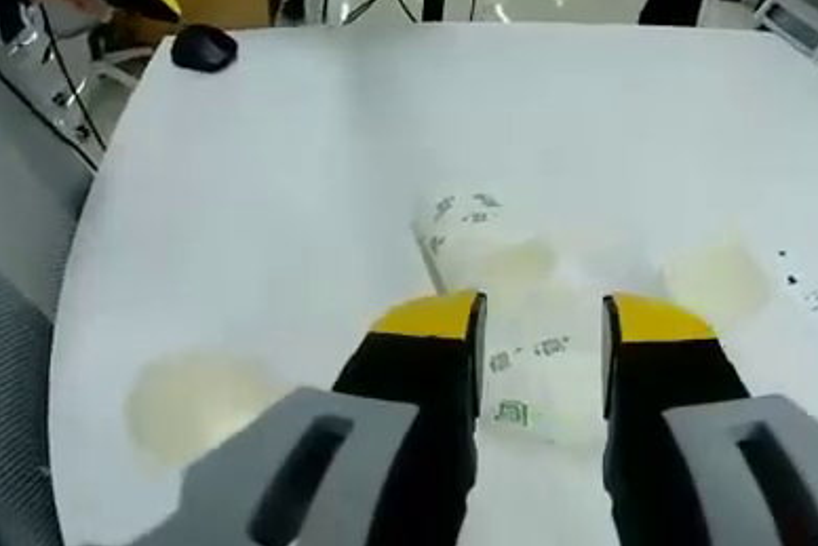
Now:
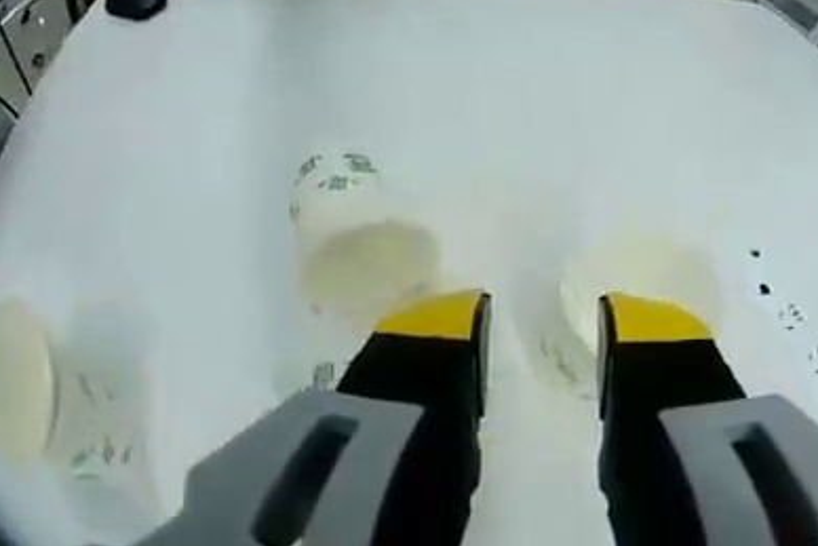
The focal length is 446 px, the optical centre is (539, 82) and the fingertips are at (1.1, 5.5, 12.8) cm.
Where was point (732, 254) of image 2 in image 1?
[765, 255]
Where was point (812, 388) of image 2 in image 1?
out of view
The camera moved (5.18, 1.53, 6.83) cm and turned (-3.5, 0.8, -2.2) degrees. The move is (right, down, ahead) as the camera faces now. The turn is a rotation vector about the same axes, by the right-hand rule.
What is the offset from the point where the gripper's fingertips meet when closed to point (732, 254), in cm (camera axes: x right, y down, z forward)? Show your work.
In image 1: (765, 255)
Lens distortion: too large to triangulate
Depth by eye ≈ 30.2 cm
Right of the camera ≈ 14.8 cm
Down from the camera ≈ 13.2 cm
Offset = (right, down, depth) - fingertips = (14.8, 13.2, 30.2) - (1.1, 5.5, 12.8) = (13.7, 7.7, 17.4) cm
Would closing now pinch that exact spot? no
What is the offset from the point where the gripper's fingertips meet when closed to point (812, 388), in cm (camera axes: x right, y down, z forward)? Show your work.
In image 1: out of view, so can't triangulate
Depth by eye ≈ 20.7 cm
Right of the camera ≈ 18.7 cm
Down from the camera ≈ 21.0 cm
Offset = (right, down, depth) - fingertips = (18.7, 21.0, 20.7) - (1.1, 5.5, 12.8) = (17.6, 15.5, 7.9) cm
Would closing now pinch that exact spot? no
